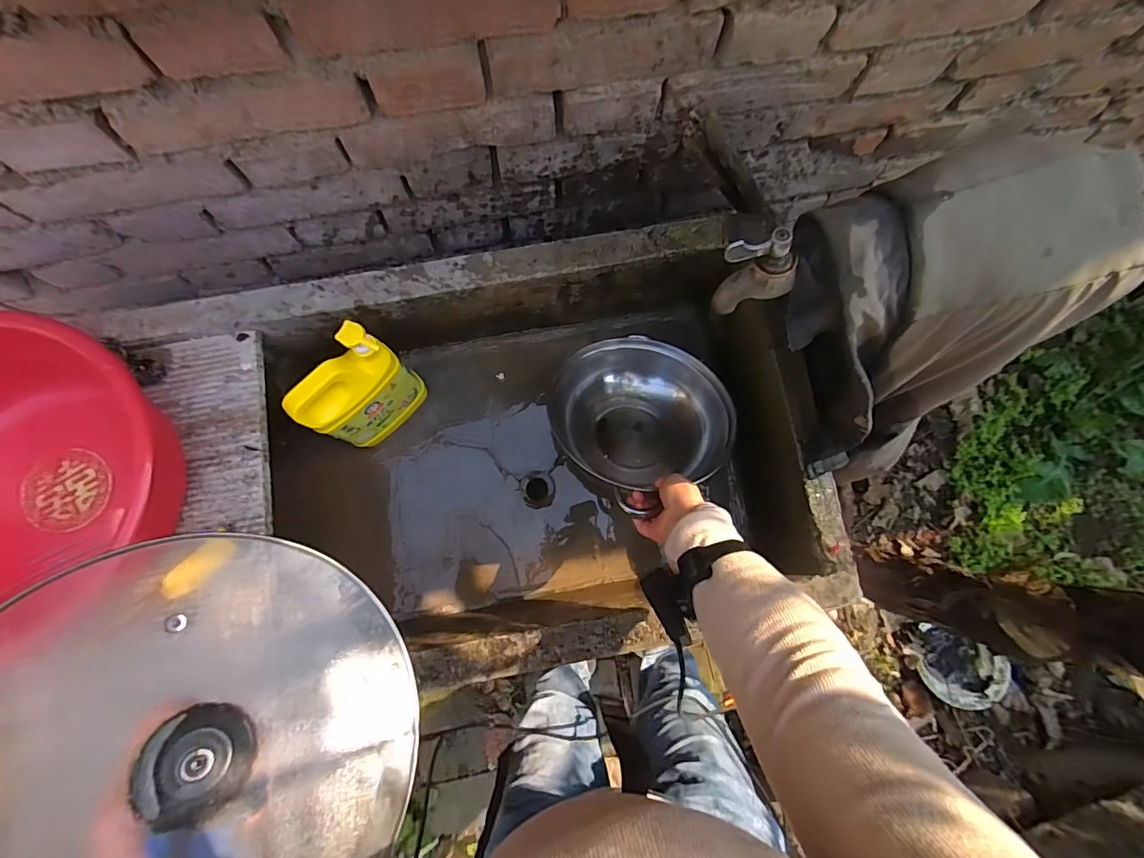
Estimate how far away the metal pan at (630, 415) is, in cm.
73.6
